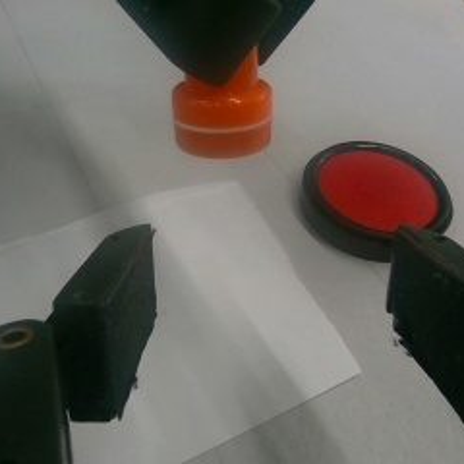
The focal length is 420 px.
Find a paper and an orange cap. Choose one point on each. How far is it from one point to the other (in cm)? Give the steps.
Paper: at (246, 352), depth ≈ 15.0 cm
Orange cap: at (223, 113), depth ≈ 9.6 cm
Difference across the image ≈ 7.1 cm
Depth difference = 15.0 - 9.6 = 5.4 cm
Straight-line distance = sqrt(difference across the image^2 + depth difference^2) = sqrt(7.1^2 + 5.4^2) = 8.9 cm
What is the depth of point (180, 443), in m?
0.13
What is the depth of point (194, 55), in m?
0.09
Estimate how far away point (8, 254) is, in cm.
17.2
